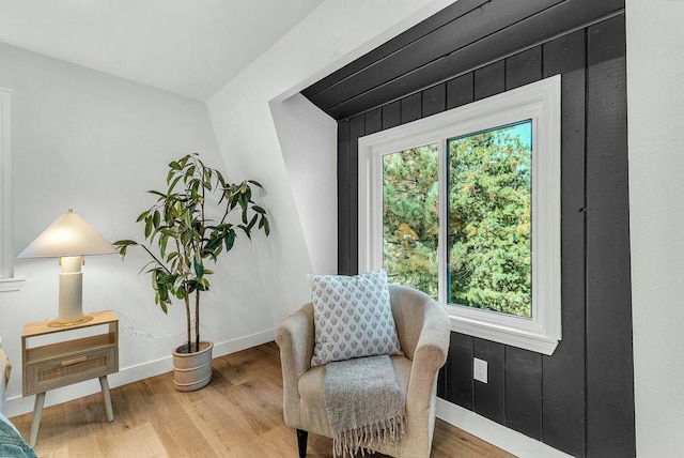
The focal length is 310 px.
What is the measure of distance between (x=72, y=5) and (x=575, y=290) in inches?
109

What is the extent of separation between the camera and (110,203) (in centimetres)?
225

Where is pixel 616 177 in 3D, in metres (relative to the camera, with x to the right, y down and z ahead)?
(1.14, -0.21, 1.29)

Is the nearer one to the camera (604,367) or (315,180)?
(604,367)

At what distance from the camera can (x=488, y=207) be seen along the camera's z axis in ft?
5.82

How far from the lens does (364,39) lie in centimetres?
143

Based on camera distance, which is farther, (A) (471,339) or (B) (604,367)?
(A) (471,339)

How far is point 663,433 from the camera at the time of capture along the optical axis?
0.68 meters

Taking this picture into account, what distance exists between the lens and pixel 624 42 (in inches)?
49.0

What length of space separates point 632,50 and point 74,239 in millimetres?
2445

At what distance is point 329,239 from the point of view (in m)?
2.54

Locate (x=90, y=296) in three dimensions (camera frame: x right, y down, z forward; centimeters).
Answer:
(-176, 47, 217)

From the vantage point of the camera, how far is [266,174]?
2418mm

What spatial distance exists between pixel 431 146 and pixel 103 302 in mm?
2543

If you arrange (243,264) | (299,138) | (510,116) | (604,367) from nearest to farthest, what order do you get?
(604,367), (510,116), (299,138), (243,264)

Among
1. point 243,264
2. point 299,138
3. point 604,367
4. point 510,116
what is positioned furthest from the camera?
point 243,264

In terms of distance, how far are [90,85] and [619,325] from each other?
3.32 m

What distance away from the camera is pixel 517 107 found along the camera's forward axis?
5.27 feet

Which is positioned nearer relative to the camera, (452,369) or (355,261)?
(452,369)

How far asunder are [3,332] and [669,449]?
3.01 metres

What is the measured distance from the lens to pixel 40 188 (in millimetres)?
1987

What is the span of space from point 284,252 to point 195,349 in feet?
3.25

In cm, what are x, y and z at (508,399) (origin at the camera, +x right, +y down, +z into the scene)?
(86, 88, 161)
